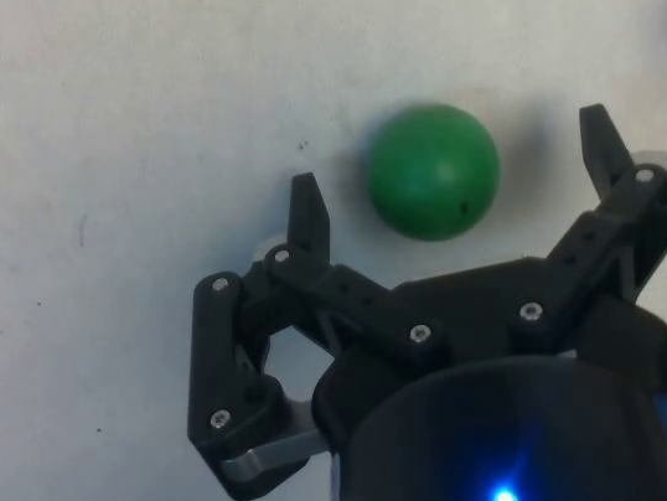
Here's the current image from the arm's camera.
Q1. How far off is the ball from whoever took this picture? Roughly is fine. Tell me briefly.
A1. The camera is 223mm from the ball.

